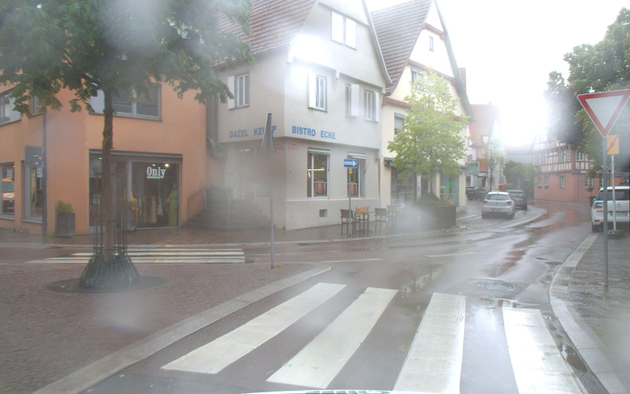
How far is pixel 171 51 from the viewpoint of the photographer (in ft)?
28.3

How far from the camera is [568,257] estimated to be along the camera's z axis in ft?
42.0

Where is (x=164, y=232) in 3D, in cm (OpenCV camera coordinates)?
(-587, 138, 2000)

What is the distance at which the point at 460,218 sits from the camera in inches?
1122

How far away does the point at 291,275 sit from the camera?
383 inches

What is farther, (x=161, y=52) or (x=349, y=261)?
(x=349, y=261)

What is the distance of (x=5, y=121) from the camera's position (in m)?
3.73

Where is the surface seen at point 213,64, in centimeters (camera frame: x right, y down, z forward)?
(-156, -180, 777)

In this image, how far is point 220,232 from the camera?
19194mm

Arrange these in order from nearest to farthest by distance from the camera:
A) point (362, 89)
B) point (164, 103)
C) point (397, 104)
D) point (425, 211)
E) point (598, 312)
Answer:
point (598, 312) → point (164, 103) → point (425, 211) → point (362, 89) → point (397, 104)

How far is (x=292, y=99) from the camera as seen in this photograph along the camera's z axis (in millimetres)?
20455

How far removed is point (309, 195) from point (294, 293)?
663 inches

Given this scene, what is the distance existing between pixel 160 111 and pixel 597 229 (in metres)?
17.3

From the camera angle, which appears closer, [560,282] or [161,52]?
[161,52]

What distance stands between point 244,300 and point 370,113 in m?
19.2

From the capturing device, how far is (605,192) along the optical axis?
17.4 m

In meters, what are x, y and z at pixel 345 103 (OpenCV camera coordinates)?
(1.10, -3.80, 23.38)

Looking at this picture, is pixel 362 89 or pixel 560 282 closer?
pixel 560 282

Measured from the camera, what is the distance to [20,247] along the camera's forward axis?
362 cm

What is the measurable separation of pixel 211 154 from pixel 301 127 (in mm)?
4659

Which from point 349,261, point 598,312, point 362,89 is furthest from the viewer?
point 362,89

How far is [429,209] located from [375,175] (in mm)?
4253

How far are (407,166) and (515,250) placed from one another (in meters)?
9.90
